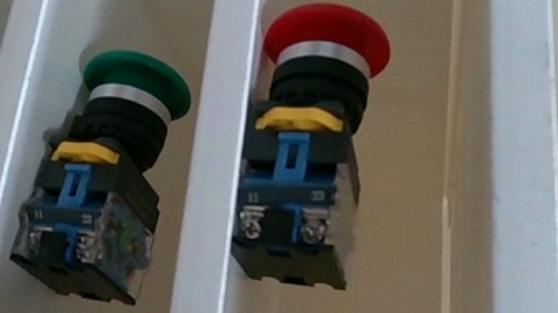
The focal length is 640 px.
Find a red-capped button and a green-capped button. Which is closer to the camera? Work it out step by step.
Red-capped button: at (305, 149), depth ≈ 16.5 cm
Green-capped button: at (116, 174), depth ≈ 19.0 cm
Compare the depths: 16.5 < 19.0
Answer: red-capped button
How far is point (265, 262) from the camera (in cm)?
16.8
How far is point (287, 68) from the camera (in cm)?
17.9
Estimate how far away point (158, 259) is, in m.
0.242
